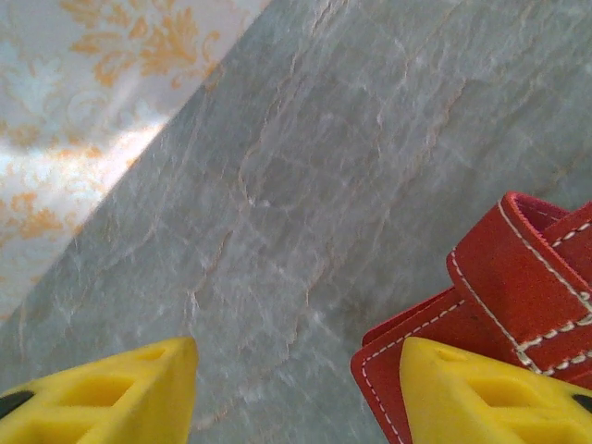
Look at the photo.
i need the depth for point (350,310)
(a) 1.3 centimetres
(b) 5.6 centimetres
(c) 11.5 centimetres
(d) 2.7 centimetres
c
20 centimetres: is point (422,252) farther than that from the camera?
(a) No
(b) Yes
a
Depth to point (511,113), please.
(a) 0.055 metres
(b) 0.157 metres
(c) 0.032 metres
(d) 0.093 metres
d
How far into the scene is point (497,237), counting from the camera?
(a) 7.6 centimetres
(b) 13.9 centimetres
a
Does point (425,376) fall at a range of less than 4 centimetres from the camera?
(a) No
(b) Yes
a
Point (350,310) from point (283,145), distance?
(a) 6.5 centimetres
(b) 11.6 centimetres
a
